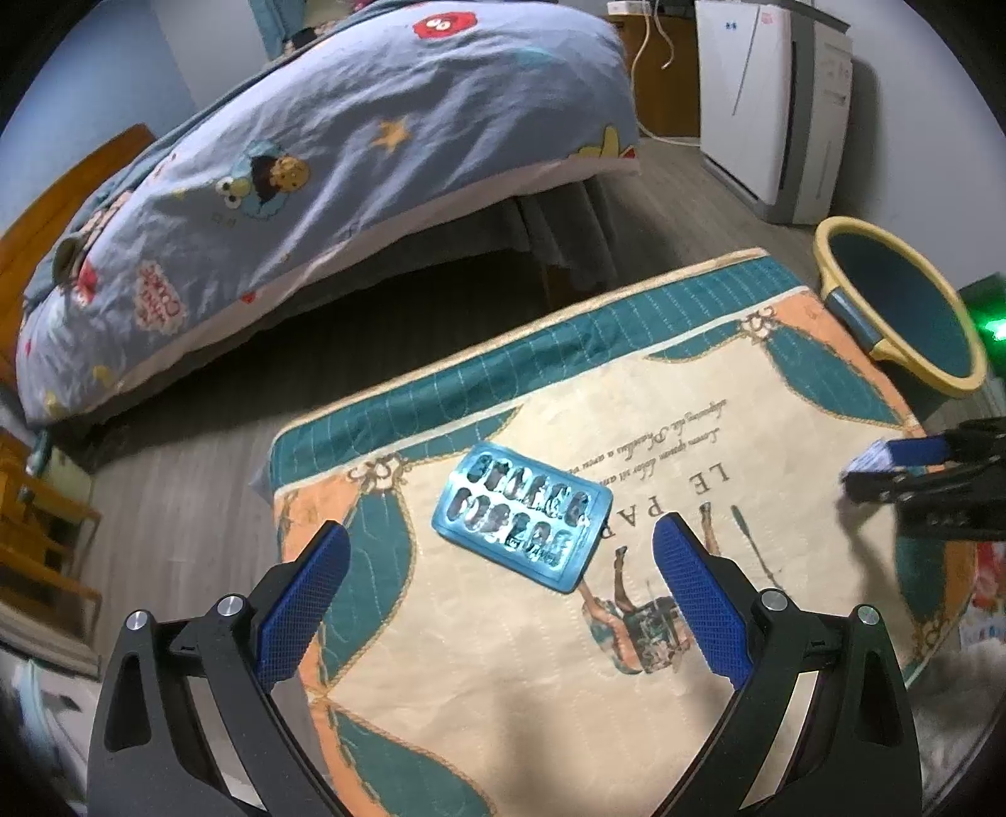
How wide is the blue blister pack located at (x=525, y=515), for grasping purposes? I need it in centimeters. 6.7 cm
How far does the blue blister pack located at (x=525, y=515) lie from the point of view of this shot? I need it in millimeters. 222 mm
